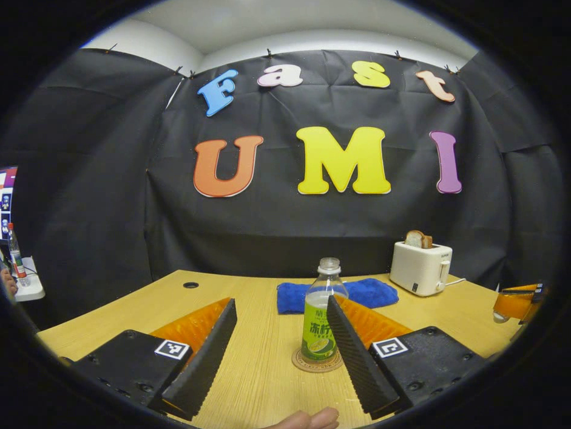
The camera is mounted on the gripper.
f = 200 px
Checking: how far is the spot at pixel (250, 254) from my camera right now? around 25.8 in
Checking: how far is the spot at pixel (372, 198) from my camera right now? around 23.8 in
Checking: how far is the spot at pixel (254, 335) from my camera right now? around 12.1 in
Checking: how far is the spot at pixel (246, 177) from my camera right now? around 26.3 in
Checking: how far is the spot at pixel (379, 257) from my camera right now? around 24.2 in
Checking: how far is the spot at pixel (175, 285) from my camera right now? around 20.3 in
